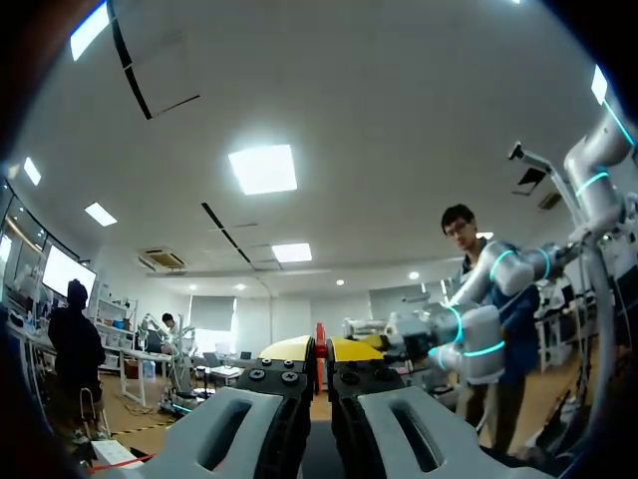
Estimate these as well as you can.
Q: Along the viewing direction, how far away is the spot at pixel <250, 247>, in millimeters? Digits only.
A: 3264
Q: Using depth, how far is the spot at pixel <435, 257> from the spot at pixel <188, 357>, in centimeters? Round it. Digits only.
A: 491
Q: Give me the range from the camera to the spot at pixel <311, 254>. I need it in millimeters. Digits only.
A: 3618
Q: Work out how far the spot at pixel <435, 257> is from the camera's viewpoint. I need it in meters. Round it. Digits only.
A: 4.14
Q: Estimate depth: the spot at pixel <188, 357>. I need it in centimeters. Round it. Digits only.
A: 223
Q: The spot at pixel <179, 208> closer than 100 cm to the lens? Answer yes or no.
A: no
